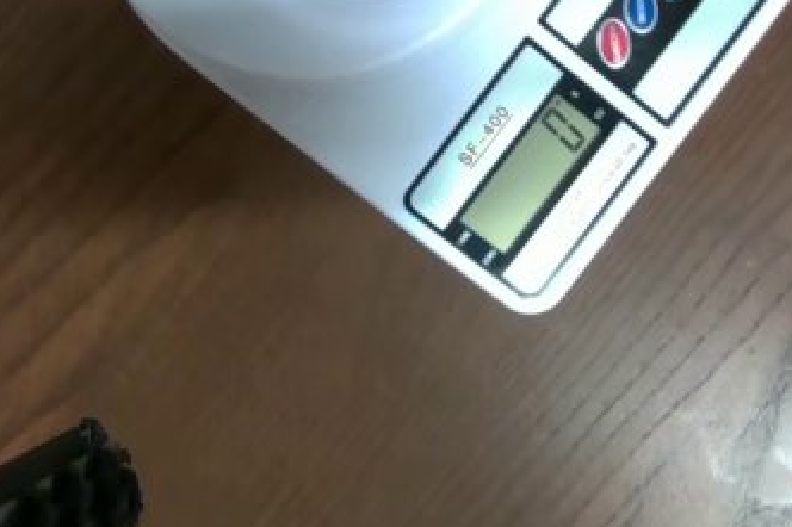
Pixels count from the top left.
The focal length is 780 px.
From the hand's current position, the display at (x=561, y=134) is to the right.
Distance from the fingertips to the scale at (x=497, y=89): 171 millimeters.
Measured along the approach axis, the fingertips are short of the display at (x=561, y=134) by 167 millimeters.
